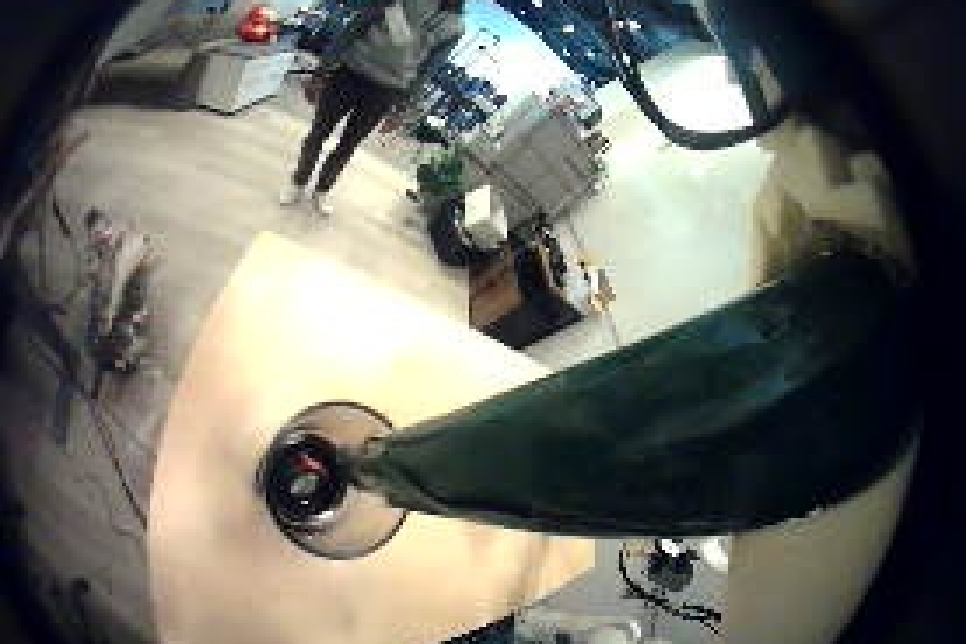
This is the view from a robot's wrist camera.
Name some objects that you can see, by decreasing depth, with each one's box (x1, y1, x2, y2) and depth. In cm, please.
1. gray cabinet: [466, 94, 606, 228]; 168.6 cm
2. green potted plant: [416, 147, 466, 217]; 158.4 cm

